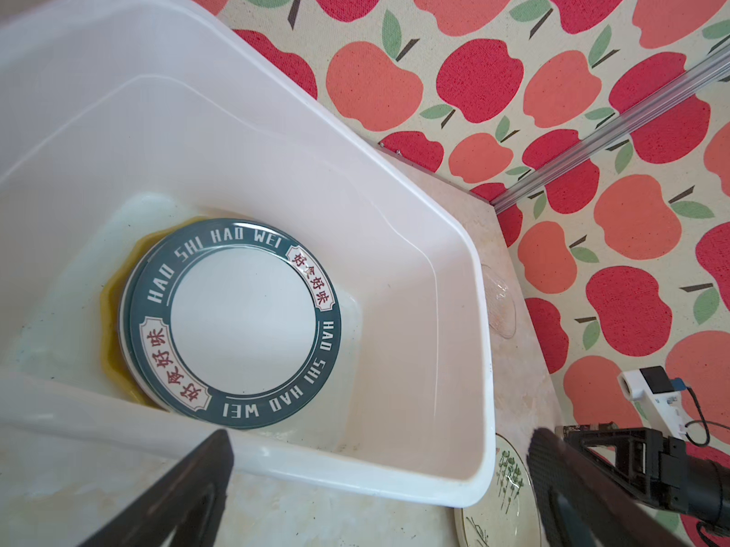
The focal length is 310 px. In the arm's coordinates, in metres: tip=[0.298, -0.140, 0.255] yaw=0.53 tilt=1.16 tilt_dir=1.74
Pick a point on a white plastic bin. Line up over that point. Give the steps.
White plastic bin: at (125, 122)
Where the gripper would land: (293, 450)
Error right in the image ~ -0.126 m
Error up in the image ~ 0.190 m
Image right, in the arm's axes = (cos(yaw), sin(yaw)) = (cos(0.53), sin(0.53)) = (0.863, 0.506)
Image up, in the arm's axes = (-sin(yaw), cos(yaw)) = (-0.506, 0.863)
Move = error right * image right + error up * image up = -0.126 * (0.863, 0.506) + 0.190 * (-0.506, 0.863) = (-0.205, 0.100) m
New position = tip + move = (0.298, -0.140) + (-0.205, 0.100) = (0.093, -0.040) m
Length of the move = sqrt((-0.205)**2 + 0.100**2) = 0.228 m
Lined up to begin with (within 0.02 m)? 0.228 >= 0.02, so no
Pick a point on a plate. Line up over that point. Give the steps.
Plate: at (229, 325)
Where the gripper would land: (293, 450)
Error right in the image ~ -0.011 m
Error up in the image ~ 0.097 m
Image right, in the arm's axes = (cos(yaw), sin(yaw)) = (cos(0.53), sin(0.53)) = (0.863, 0.506)
Image up, in the arm's axes = (-sin(yaw), cos(yaw)) = (-0.506, 0.863)
Move = error right * image right + error up * image up = -0.011 * (0.863, 0.506) + 0.097 * (-0.506, 0.863) = (-0.059, 0.078) m
New position = tip + move = (0.298, -0.140) + (-0.059, 0.078) = (0.239, -0.062) m
Length of the move = sqrt((-0.059)**2 + 0.078**2) = 0.098 m
Lined up to begin with (within 0.02 m)? 0.098 >= 0.02, so no
